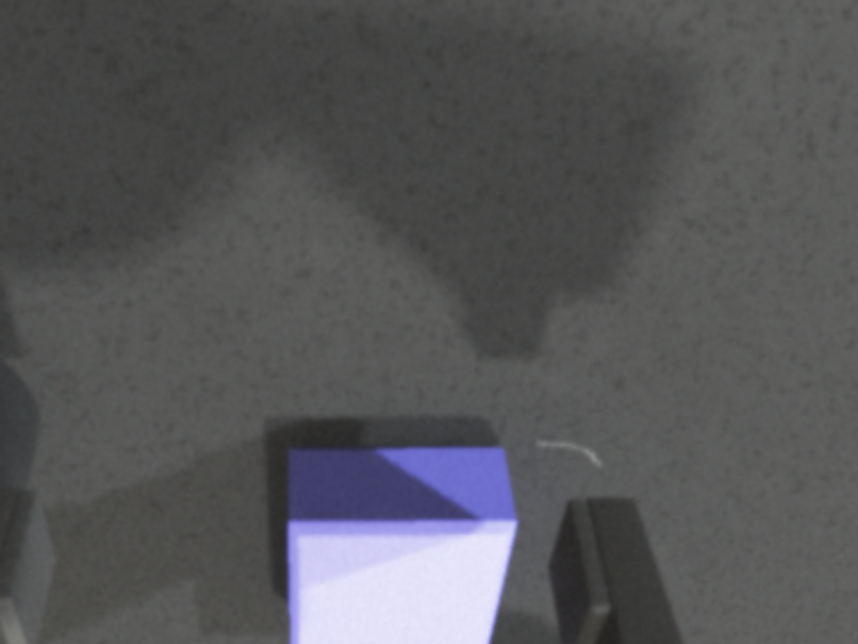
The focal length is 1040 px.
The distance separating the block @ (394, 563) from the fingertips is 30 millimeters.
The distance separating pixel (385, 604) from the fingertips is 40 millimeters.
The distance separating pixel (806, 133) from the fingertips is 81 millimeters.
